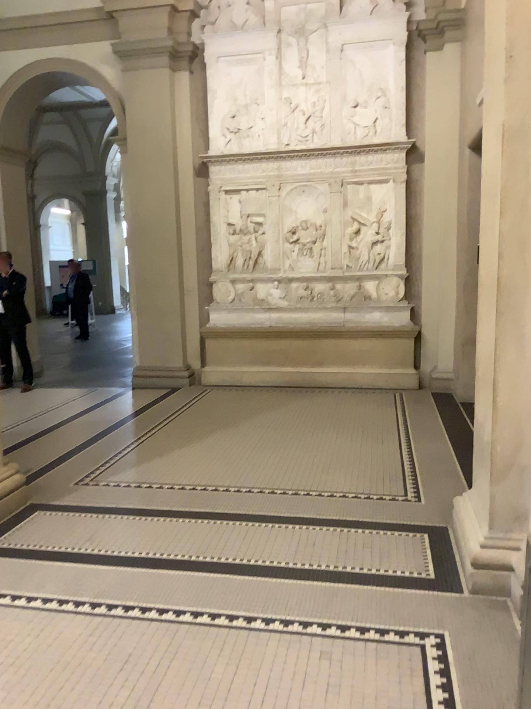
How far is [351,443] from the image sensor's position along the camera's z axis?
4883 mm

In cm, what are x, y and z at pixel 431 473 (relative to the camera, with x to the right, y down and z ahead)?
(119, 87, 424)

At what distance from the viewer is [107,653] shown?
2.34 meters

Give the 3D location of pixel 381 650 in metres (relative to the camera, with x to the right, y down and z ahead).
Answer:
(0.45, 1.17, 2.32)

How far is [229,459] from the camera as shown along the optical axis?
4.57 m

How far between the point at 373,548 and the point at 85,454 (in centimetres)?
257

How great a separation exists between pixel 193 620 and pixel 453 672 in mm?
1074

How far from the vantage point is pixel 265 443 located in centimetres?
493

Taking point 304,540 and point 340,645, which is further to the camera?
point 304,540

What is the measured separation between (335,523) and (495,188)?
2040mm

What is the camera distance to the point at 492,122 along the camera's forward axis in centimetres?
255

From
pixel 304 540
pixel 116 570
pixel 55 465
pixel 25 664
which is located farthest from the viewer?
pixel 55 465

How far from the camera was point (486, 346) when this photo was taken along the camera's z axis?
9.39 feet

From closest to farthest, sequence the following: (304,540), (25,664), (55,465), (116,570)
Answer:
1. (25,664)
2. (116,570)
3. (304,540)
4. (55,465)

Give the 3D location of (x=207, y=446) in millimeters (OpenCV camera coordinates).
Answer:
(-493, 777, 4891)

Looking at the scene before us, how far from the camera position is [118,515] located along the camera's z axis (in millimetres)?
3664

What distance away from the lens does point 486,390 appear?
287 cm

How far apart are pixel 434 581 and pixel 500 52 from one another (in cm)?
239

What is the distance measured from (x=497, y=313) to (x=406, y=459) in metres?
2.00

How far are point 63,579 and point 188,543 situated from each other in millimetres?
681

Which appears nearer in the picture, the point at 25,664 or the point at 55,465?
the point at 25,664

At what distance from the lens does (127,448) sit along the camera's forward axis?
4844 mm
